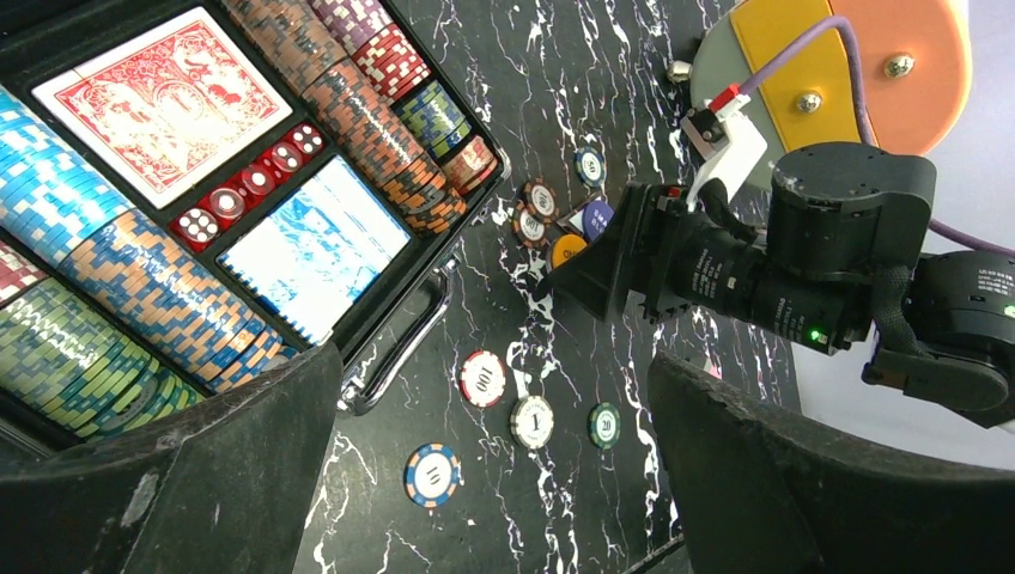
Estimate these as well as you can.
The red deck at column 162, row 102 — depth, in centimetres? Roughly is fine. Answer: 24
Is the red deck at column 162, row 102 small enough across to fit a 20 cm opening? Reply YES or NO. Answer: YES
